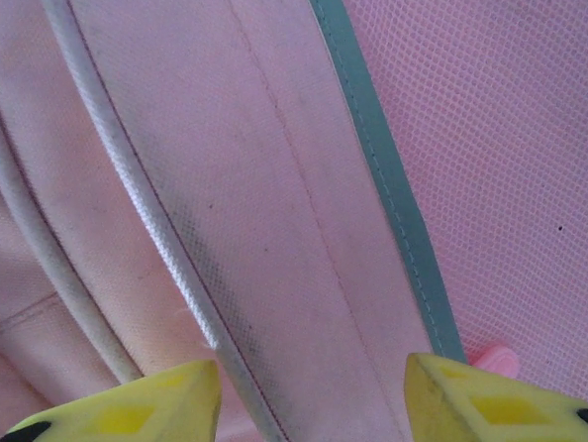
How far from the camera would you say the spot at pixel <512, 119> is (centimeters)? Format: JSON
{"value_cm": 10.9}

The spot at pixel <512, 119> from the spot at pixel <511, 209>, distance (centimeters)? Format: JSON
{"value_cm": 2.7}

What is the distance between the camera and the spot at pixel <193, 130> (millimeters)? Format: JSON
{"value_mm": 80}

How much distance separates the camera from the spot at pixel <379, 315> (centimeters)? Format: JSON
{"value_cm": 10.3}

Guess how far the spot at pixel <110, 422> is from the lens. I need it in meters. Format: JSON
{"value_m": 0.071}

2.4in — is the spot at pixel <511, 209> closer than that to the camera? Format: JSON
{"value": false}

